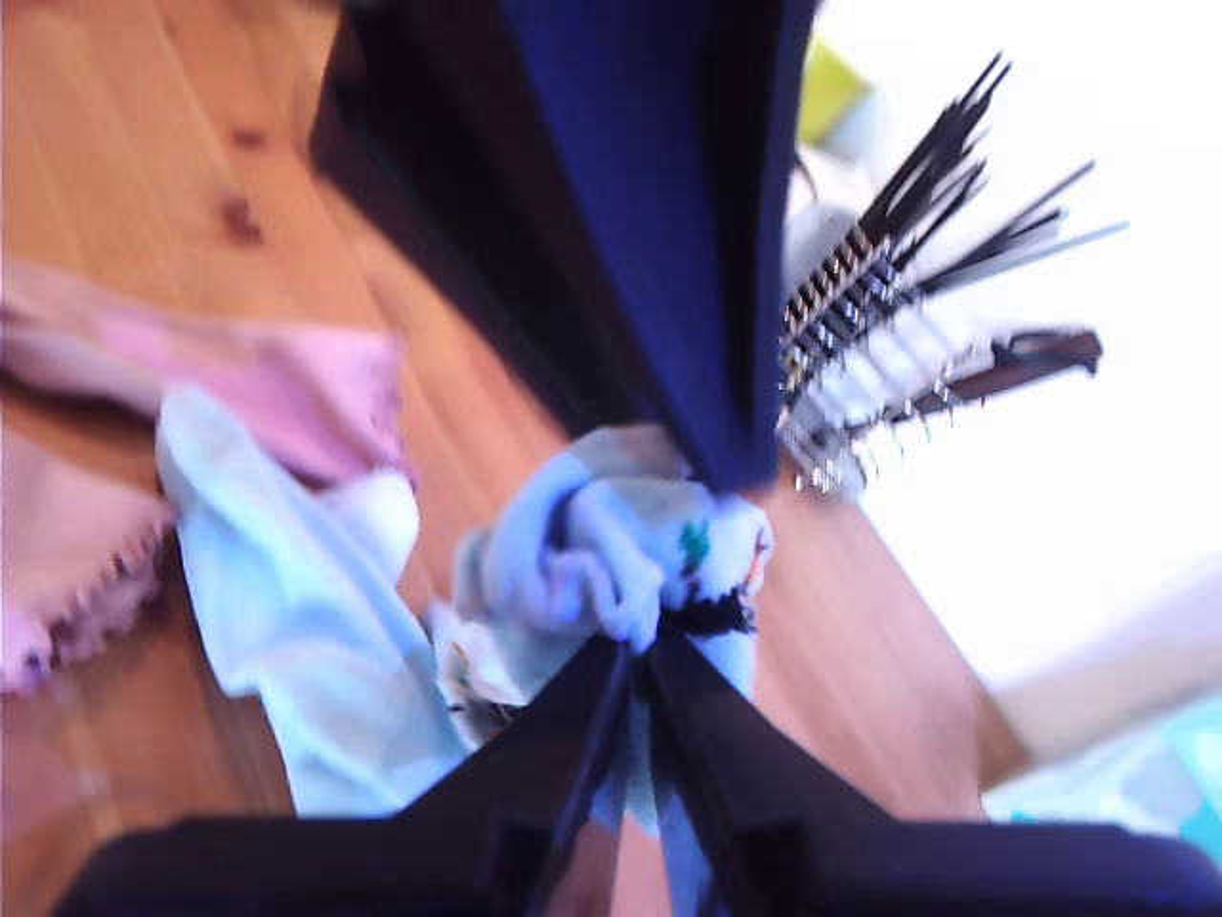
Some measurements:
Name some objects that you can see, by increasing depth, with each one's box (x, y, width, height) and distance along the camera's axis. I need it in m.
- pink cloth: [0, 430, 172, 262]; 0.263 m
- pink cloth: [0, 256, 405, 225]; 0.368 m

